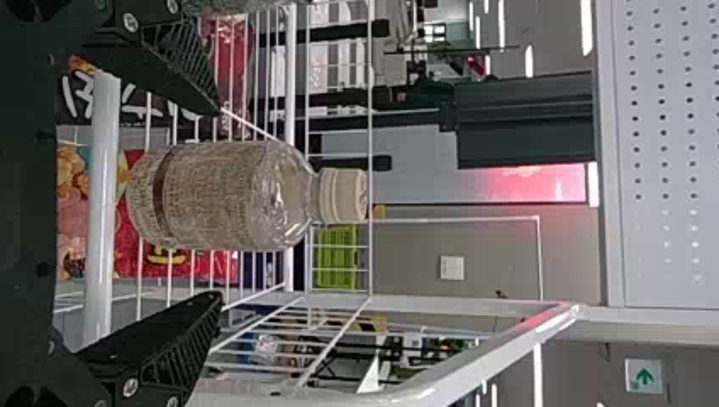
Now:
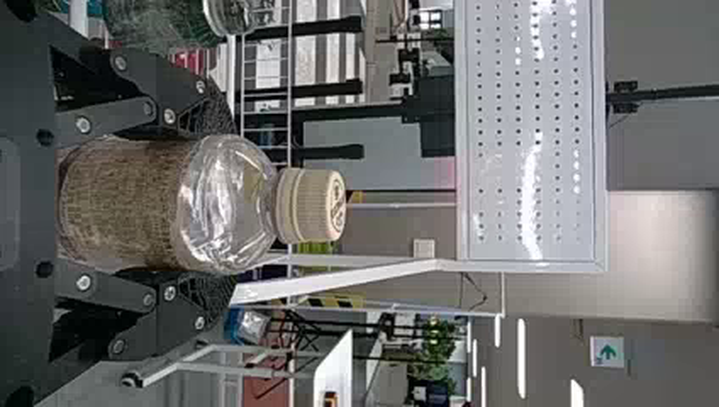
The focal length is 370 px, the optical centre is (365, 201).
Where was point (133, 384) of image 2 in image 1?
out of view
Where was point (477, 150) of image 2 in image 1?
[632, 157]
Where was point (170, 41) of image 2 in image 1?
out of view
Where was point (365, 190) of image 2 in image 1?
[388, 204]
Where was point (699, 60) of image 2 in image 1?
out of view
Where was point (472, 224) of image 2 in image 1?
[628, 258]
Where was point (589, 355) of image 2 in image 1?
[624, 379]
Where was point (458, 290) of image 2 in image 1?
hidden
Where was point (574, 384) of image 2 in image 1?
out of view
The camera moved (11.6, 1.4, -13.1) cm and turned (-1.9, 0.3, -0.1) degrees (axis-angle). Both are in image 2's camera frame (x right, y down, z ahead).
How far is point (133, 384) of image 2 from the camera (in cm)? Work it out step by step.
Same point in image 1: out of view, so can't triangulate
Depth ≈ 147.0 cm
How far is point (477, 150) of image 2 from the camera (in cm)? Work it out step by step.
Same point in image 1: (632, 157)
Lens distortion: small
Without the rotation = (632, 157) rotated by (1.9, -0.3, 0.1) degrees = (630, 145)
Parallax in x = 630 − 477 = 153 px
Pixels from centre = 630 − 365 = 265 px
Depth = (focal length × move right − pixels from centre × move ahead) ÷ parallax = (370 × 11.6 − 265 × (-13.1)) ÷ 153 = (4292 − (-3471.5)) ÷ 153 = 7763.5 ÷ 153 = 50.7 cm
